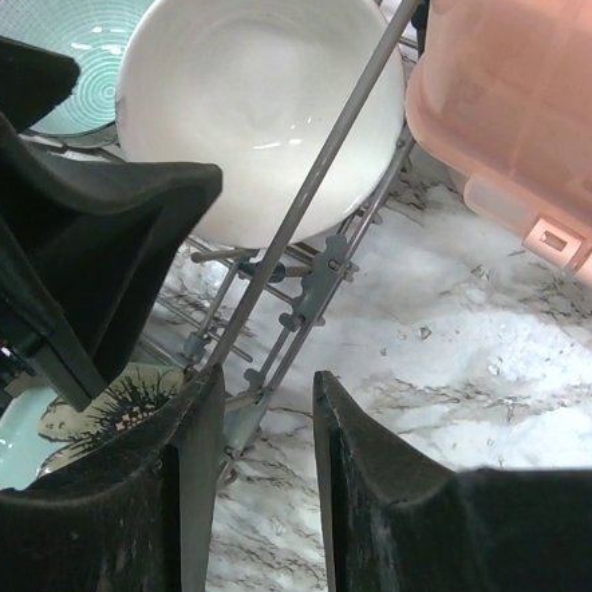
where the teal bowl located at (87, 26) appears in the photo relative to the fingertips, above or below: above
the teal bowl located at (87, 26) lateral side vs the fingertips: left
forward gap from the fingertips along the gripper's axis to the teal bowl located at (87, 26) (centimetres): 25
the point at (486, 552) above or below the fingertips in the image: below
